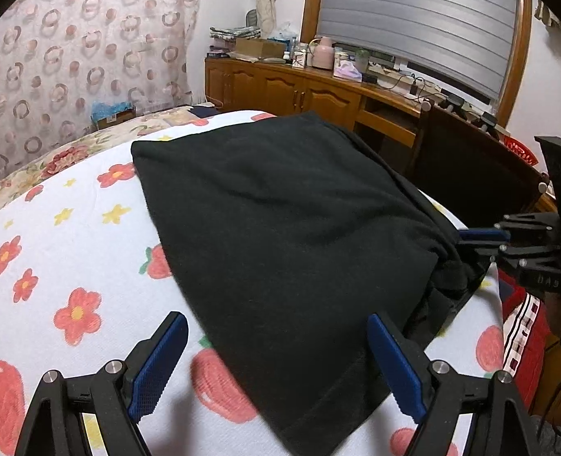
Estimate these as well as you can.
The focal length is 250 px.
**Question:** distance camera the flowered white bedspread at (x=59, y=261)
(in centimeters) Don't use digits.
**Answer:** Fifteen centimetres

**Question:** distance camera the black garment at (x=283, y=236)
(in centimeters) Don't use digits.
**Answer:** Eighteen centimetres

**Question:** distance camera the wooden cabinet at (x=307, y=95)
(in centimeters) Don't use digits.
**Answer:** One hundred twenty-two centimetres

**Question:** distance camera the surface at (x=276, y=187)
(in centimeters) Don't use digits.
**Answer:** Twenty-one centimetres

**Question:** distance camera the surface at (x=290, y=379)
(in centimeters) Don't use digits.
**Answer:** Eleven centimetres

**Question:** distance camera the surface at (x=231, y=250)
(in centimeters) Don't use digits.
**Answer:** Seventeen centimetres

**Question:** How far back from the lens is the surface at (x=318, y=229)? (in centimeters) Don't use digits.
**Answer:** Eighteen centimetres

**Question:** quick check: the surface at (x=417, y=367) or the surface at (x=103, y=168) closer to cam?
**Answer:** The surface at (x=417, y=367)

